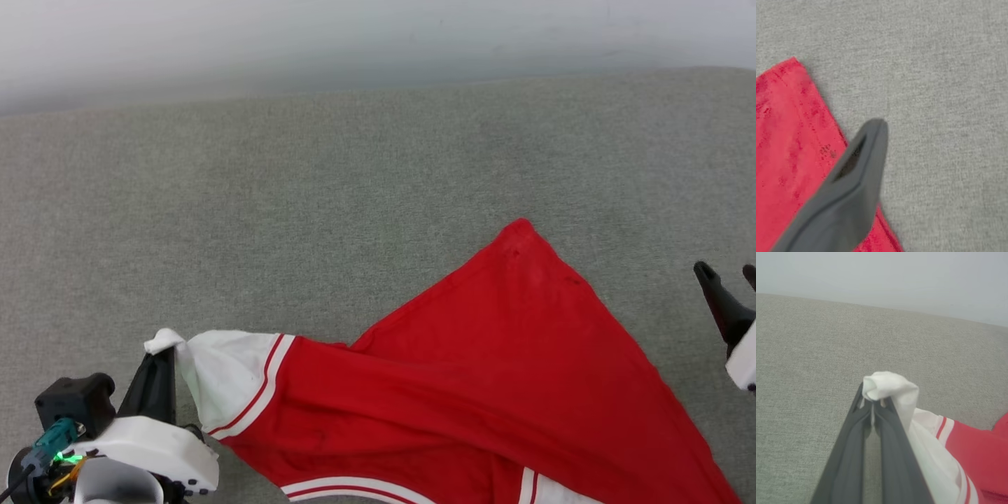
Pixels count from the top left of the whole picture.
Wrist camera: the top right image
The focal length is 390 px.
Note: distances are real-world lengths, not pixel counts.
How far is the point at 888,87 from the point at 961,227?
98 millimetres

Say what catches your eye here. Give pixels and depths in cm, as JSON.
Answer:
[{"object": "red hem", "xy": [772, 176], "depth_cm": 24.0}]

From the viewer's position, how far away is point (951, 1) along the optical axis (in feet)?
0.855

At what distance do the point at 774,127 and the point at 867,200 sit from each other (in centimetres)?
18.0

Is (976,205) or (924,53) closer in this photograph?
(976,205)

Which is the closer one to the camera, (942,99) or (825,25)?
(942,99)

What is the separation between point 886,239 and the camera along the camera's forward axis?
197 millimetres

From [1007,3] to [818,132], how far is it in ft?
0.487

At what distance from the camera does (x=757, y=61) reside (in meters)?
0.296

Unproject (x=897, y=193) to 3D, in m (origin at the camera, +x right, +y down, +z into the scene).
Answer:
(0.009, 0.036, 0.209)

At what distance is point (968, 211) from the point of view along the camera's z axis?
0.629 feet

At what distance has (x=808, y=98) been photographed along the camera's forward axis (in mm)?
256

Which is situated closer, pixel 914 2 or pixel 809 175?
pixel 809 175

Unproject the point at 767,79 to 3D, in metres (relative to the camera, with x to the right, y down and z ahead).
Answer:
(-0.076, -0.032, 0.275)

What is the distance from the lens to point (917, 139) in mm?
219

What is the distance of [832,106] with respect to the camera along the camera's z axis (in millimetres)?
251

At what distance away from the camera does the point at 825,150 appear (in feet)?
0.766

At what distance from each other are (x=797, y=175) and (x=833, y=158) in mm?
24
